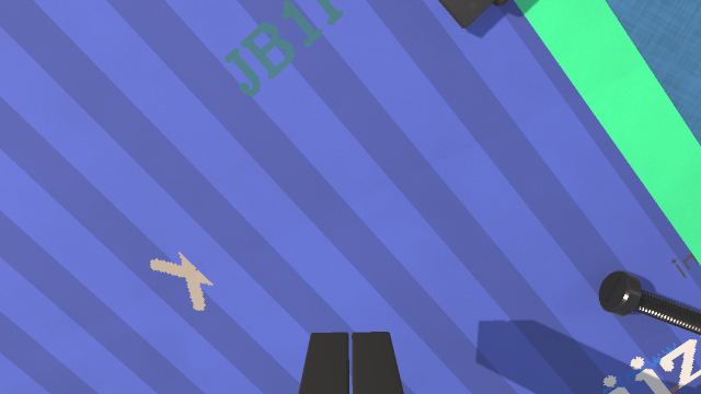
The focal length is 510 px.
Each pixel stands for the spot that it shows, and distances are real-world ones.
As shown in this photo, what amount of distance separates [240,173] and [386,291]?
6.7cm

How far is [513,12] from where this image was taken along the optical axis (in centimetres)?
15.9

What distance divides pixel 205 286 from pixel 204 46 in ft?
0.272

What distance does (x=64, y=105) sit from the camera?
164mm

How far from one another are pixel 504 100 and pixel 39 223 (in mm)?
162

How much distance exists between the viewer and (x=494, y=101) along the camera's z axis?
16.7 centimetres

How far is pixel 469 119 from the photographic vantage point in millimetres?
169

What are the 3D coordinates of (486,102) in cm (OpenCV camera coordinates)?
(4.5, -3.1, 16.7)

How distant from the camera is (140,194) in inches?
6.80

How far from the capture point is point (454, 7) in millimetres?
152

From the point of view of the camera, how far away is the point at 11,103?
0.163 metres

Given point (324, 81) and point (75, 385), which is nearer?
point (324, 81)

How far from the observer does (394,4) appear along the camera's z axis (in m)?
0.158

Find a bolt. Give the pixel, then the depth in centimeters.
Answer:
[630,297], 17.2 centimeters

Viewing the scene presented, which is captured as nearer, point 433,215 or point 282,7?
point 282,7

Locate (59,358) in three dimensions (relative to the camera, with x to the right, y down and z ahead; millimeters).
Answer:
(-108, 60, 190)

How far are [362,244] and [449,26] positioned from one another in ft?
0.256
